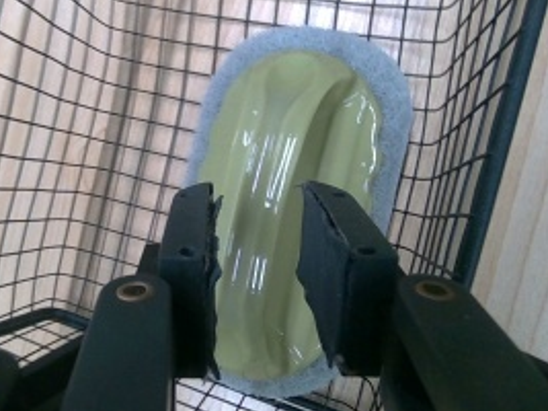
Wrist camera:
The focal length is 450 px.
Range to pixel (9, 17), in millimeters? 210 mm.
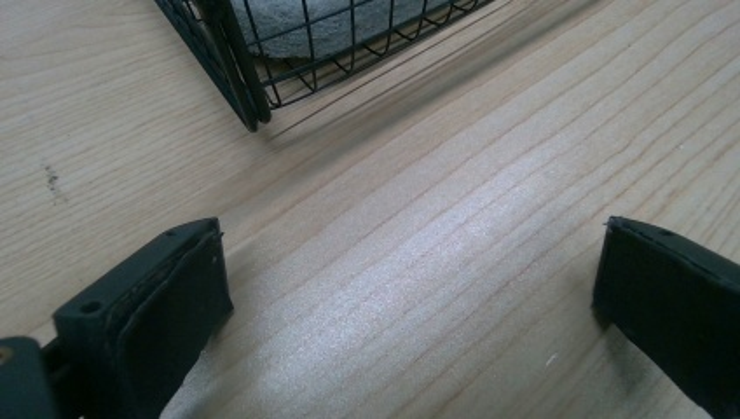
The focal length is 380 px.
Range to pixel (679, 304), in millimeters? 68 mm.
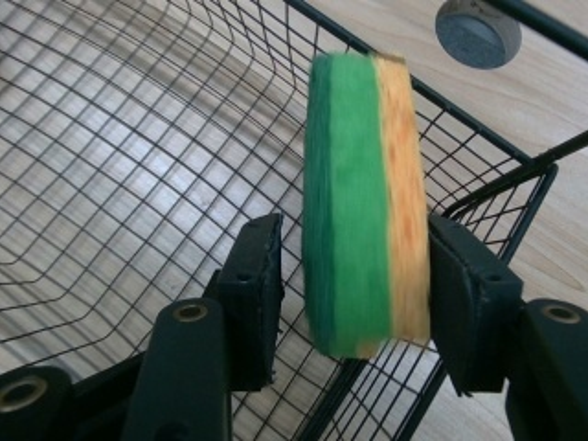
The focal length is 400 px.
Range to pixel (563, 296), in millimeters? 184 mm.
